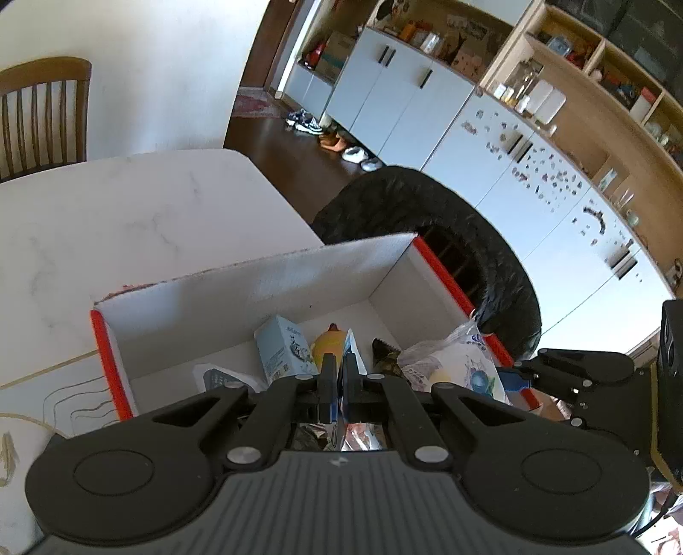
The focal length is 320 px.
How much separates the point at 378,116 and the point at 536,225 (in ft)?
4.098

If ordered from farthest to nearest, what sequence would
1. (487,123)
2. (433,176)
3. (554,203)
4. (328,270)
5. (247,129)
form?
(247,129)
(433,176)
(487,123)
(554,203)
(328,270)

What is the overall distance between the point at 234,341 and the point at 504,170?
170.8 centimetres

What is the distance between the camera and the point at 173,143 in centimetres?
100.9

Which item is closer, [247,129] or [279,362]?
[279,362]

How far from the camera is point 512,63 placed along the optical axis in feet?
4.336

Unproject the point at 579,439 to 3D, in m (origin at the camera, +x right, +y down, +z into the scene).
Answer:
(0.056, 0.036, 0.052)

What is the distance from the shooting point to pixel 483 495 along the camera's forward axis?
4.5cm

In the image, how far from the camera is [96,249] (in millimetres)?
268

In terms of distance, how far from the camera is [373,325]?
0.359 meters

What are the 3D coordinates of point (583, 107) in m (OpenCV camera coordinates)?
(1.428, -1.030, 1.213)

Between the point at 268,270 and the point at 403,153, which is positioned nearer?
the point at 268,270

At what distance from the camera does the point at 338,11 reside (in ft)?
6.417

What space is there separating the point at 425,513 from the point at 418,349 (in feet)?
0.559

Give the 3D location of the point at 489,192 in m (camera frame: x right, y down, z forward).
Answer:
(0.850, -0.519, 1.592)

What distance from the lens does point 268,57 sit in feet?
7.712

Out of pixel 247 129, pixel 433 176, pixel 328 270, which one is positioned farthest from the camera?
pixel 247 129

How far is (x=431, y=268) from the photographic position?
297mm

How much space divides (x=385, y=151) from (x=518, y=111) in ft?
3.084

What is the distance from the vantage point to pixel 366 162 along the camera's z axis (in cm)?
221.9

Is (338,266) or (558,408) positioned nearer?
(338,266)

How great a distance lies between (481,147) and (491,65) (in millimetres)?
513

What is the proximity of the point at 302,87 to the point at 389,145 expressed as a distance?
108.7 centimetres
